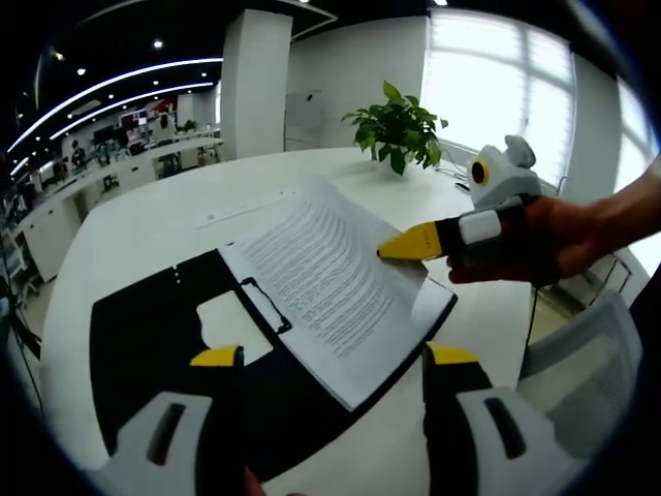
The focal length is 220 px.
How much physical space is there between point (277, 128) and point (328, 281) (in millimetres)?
2985

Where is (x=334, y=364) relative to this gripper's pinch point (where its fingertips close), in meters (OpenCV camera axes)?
(-0.003, 0.051, 0.069)

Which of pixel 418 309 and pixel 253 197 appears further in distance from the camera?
pixel 253 197

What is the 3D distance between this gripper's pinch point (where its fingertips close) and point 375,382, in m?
0.09

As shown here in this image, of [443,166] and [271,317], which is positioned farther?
[443,166]

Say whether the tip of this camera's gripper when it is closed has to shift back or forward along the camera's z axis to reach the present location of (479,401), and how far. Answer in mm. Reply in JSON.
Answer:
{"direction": "back", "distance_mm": 65}

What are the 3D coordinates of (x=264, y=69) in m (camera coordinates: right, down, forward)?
(-0.861, -2.251, 1.958)

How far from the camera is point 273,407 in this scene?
147mm

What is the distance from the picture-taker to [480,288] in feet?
0.97

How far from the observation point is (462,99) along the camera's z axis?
1586mm

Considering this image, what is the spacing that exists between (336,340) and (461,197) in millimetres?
751

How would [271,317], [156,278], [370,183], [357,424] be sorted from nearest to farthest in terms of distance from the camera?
[357,424] < [271,317] < [156,278] < [370,183]

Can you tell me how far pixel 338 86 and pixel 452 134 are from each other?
169.7cm

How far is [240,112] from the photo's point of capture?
2.10m

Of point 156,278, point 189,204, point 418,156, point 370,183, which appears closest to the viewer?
point 156,278

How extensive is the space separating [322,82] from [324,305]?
11.200ft

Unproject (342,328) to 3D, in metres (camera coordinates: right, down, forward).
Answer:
(0.010, 0.085, 0.221)

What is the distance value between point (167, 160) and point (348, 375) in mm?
4776

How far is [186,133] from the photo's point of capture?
11.516 ft

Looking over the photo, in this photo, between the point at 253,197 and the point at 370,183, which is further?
the point at 370,183

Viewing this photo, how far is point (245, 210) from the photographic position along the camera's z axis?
459 millimetres

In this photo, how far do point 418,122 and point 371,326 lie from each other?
0.77 meters

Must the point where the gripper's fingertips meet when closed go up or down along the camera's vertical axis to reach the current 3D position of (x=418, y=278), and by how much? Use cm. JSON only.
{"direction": "up", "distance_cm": 3.2}

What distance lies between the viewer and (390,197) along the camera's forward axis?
1.947 feet

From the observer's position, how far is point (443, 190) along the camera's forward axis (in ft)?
2.46

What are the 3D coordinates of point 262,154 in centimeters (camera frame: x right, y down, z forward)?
(-95.5, -127.3, 266.0)

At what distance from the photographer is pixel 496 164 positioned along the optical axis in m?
0.15
